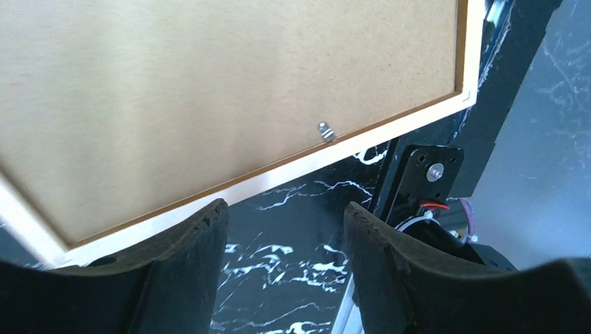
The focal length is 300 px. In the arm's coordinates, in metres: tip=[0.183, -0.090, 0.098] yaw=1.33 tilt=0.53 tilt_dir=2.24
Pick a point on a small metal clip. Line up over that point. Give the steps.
Small metal clip: pixel (327, 133)
Where the gripper would land: (250, 151)
Offset right in the image ≈ 0.058 m
Offset up in the image ≈ 0.007 m
Image right, in the arm's axes = (cos(yaw), sin(yaw)) = (cos(1.33), sin(1.33)) = (0.238, 0.971)
Image up, in the arm's axes = (-sin(yaw), cos(yaw)) = (-0.971, 0.238)
Move = offset right × image right + offset up × image up = 0.058 × (0.238, 0.971) + 0.007 × (-0.971, 0.238) = (0.007, 0.058) m
New position = tip + move = (0.183, -0.090) + (0.007, 0.058) = (0.190, -0.032) m
Length of the move = √(0.007² + 0.058²) = 0.058 m
Lined up to begin with (within 0.02 m)? 0.058 ≥ 0.02, so no
